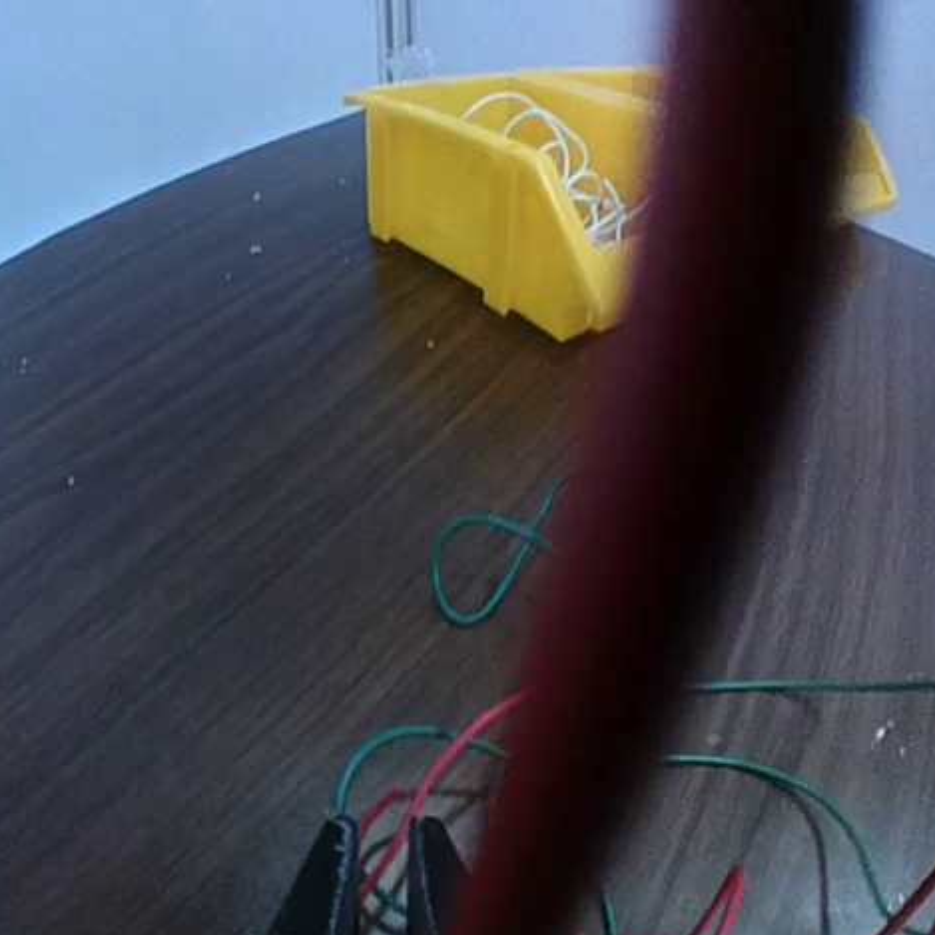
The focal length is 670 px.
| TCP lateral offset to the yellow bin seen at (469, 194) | Right by 35 millimeters. |
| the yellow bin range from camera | 259 millimeters. |
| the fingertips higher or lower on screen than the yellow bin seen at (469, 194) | Lower. |
